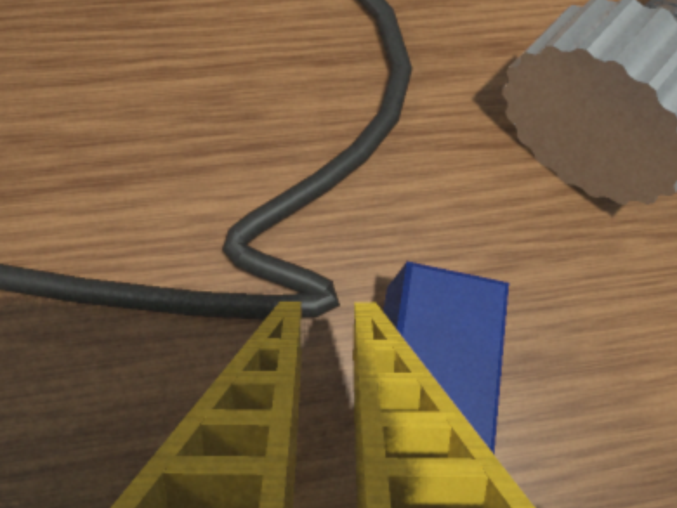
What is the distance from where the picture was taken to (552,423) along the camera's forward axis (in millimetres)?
165

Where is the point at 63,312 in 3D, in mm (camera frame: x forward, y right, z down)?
(159, -63, 13)

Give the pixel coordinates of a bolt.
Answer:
[644, 71]

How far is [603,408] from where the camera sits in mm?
167

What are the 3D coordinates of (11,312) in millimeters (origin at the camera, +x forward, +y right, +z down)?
(157, -75, 13)

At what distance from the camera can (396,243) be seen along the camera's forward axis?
0.173 meters

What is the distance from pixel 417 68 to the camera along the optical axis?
0.618 feet

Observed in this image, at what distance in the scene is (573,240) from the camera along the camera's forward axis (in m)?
0.179

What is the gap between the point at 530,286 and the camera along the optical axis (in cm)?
17.4

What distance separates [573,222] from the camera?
0.180 m

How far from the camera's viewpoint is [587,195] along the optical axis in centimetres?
18.3

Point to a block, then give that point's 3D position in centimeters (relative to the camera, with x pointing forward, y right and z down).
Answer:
(455, 335), at (14.1, 2.4, 1.6)
